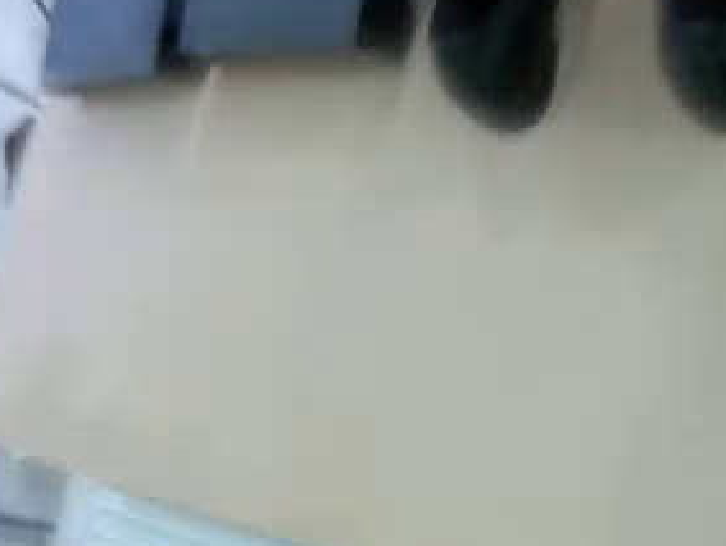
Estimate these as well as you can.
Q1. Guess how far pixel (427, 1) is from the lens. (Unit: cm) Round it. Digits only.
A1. 74

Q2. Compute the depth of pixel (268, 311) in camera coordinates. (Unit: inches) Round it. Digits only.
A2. 29

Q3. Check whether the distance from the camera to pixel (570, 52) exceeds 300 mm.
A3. yes

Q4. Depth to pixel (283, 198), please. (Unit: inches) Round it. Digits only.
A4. 30

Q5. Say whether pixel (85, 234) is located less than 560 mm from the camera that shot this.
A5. no

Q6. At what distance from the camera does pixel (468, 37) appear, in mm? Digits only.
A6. 594

